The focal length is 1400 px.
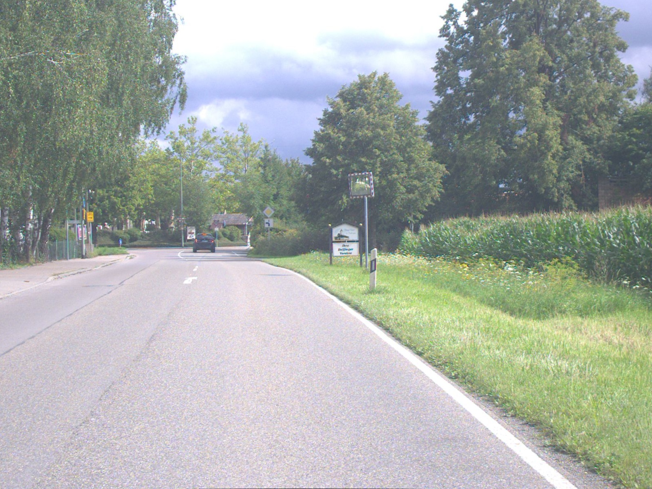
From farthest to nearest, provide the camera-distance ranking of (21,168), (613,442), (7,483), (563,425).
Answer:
(21,168), (563,425), (613,442), (7,483)

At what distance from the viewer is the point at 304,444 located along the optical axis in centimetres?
950

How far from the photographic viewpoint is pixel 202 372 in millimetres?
14036

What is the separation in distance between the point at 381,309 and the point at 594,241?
47.7ft

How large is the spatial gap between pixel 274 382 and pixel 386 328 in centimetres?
697

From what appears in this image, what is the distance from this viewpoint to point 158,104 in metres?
58.4

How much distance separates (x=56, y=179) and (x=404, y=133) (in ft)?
100

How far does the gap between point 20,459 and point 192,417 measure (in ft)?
7.11

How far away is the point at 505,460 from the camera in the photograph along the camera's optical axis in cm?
890

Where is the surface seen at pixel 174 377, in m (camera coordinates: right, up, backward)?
(-1.48, -1.29, -13.58)

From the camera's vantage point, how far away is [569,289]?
24475 mm

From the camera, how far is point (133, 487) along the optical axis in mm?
7897

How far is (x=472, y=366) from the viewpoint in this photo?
14.0 m

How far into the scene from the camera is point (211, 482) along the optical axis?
8.12 m

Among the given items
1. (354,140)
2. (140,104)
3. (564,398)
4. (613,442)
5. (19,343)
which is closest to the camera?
(613,442)

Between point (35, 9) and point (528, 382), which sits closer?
point (528, 382)

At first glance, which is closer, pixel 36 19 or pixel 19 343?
pixel 19 343

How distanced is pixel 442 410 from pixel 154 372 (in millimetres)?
3924

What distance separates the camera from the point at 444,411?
11.2 m

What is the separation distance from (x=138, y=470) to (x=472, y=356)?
667 cm

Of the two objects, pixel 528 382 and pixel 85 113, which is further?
pixel 85 113

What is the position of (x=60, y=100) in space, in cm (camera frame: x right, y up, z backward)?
(-780, 420, -4085)

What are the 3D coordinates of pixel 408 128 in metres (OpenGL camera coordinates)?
(4.68, 6.54, -79.13)
